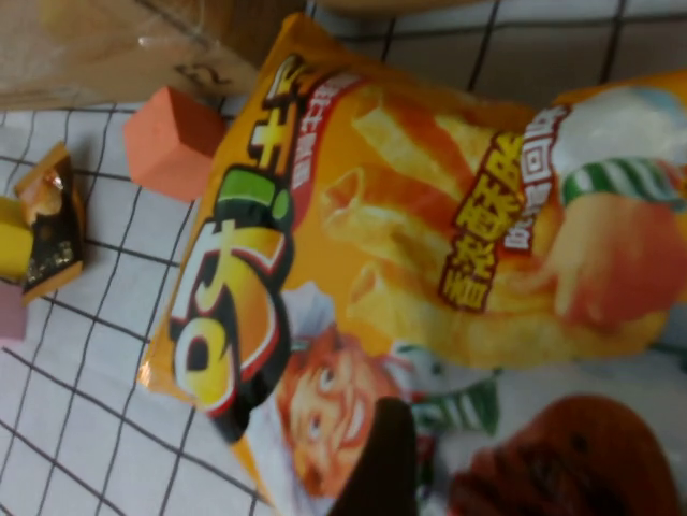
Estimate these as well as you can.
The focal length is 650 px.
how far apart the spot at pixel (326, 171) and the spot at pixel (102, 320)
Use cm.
21.8
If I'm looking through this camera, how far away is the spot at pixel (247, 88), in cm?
30.3
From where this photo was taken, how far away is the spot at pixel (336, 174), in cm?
16.0
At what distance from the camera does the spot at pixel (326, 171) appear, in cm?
16.2
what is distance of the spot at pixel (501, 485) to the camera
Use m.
0.113
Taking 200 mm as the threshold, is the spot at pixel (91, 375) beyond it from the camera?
yes
